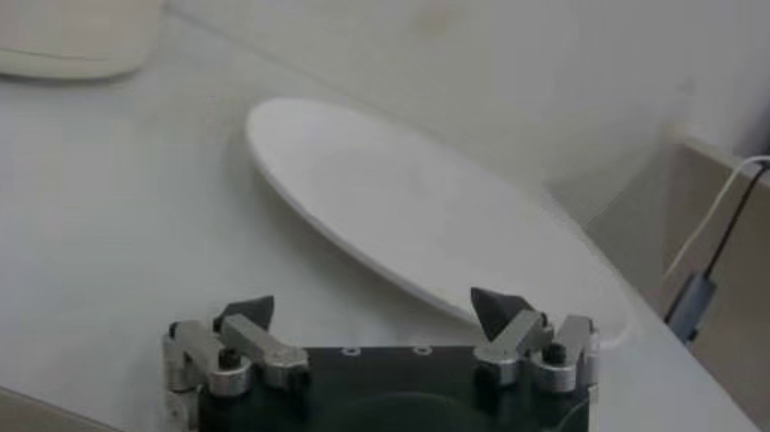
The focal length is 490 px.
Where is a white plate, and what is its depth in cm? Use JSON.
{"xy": [419, 213], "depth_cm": 40.0}
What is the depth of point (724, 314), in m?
0.801
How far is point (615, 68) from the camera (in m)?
0.693
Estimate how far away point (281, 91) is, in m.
0.564
